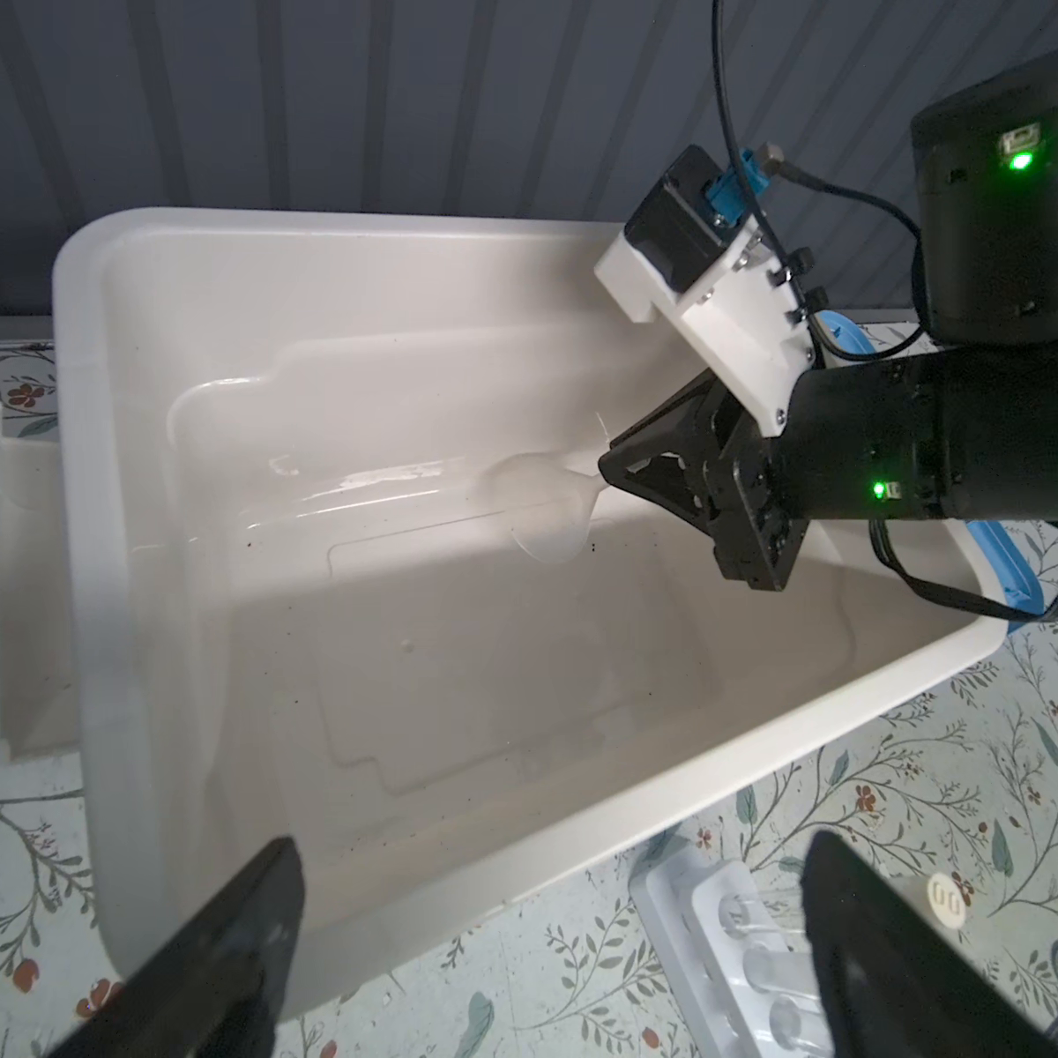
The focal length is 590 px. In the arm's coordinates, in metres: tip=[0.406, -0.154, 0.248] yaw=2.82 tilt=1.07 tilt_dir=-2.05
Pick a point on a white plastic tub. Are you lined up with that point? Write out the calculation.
White plastic tub: pixel (89, 551)
Where the gripper would land if lowered straight down: (473, 898)
Gap right in the image: about -0.104 m
Gap up in the image: about 0.069 m
Image right, in the arm's axes = (cos(yaw), sin(yaw)) = (cos(2.82), sin(2.82)) = (-0.949, 0.316)
Image up, in the arm's axes = (-sin(yaw), cos(yaw)) = (-0.316, -0.949)
Move = gap right * image right + gap up * image up = -0.104 * (-0.949, 0.316) + 0.069 * (-0.316, -0.949) = (0.077, -0.098) m
Goal = tip + move = (0.406, -0.154) + (0.077, -0.098) = (0.483, -0.252) m
Length of the move = sqrt(0.077^2 + (-0.098)^2) = 0.125 m
Lined up (within 0.02 m)? 0.125 >= 0.02, so no
